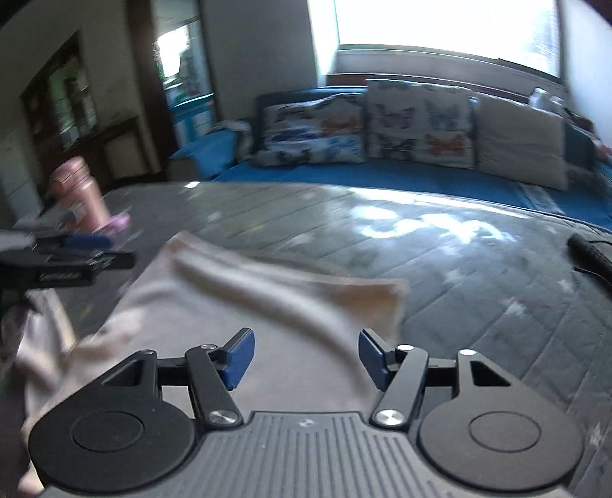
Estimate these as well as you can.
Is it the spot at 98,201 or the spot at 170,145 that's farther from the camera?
spot at 170,145
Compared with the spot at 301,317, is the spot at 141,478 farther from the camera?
No.
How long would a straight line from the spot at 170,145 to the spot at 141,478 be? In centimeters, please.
291.5
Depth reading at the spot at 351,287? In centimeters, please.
26.3
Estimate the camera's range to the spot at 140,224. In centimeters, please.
43.3
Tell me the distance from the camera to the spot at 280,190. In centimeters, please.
45.7
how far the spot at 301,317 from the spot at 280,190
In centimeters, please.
27.3
